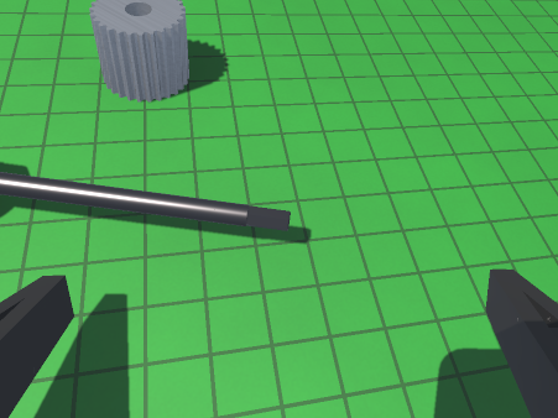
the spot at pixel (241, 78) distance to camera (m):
0.175
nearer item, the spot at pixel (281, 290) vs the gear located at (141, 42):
spot at pixel (281, 290)
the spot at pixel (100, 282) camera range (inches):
4.9
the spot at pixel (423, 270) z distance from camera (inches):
5.2
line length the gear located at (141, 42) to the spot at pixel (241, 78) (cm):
3.8
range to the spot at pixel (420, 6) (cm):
21.5
